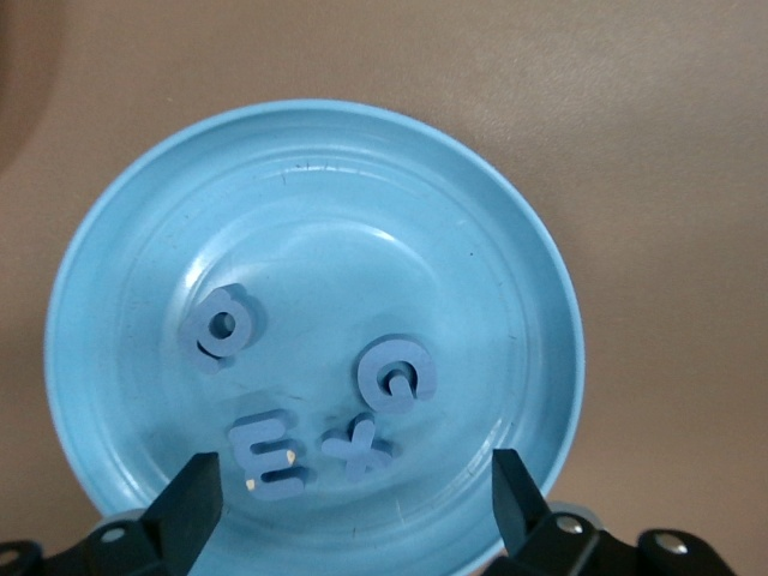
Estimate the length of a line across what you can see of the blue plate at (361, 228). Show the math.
Real size: about 19.4 cm
Edge pixels: (46, 338), (581, 338)
Apparent size = 581 - 46 = 535 px
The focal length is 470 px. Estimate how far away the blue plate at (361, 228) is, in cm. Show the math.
Depth = focal length * real size / apparent size = 470 * 19.4 / 535 = 17.0 cm
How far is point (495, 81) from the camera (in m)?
0.181
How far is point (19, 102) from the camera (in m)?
0.178
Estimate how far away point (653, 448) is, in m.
0.207
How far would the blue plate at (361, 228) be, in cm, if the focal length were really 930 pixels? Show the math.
Depth = focal length * real size / apparent size = 930 * 19.4 / 535 = 33.7 cm
